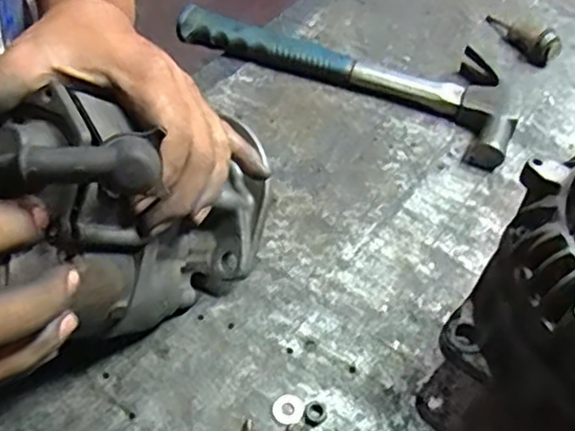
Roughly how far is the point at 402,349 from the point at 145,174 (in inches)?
9.02

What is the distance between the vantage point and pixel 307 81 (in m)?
0.612

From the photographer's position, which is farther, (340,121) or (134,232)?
(340,121)

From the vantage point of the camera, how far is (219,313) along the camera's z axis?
1.464 feet

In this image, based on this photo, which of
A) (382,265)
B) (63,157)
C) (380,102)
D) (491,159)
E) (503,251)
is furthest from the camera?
(380,102)

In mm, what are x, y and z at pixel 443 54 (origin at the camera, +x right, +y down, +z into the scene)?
(160, -164, 654)

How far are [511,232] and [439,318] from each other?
0.442 feet

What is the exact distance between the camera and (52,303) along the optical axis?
0.284m

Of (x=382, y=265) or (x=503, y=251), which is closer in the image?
(x=503, y=251)

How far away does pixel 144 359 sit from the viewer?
1.380ft

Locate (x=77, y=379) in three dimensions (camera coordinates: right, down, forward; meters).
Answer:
(-0.131, 0.102, 0.409)

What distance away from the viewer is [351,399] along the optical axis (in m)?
0.410

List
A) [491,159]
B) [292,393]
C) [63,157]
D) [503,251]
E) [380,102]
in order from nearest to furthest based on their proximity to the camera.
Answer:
[63,157], [503,251], [292,393], [491,159], [380,102]

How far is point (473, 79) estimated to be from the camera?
24.17 inches

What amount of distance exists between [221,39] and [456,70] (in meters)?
0.233

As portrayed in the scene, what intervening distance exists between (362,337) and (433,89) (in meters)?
0.263

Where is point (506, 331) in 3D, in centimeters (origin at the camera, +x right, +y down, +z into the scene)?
(11.8, 6.2, 34.4)

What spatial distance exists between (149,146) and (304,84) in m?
0.336

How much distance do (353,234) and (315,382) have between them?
128mm

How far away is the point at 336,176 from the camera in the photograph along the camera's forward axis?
0.538 m

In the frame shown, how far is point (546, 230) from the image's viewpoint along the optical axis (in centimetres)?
31.6

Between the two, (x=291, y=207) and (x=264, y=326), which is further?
(x=291, y=207)

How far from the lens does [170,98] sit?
14.13 inches
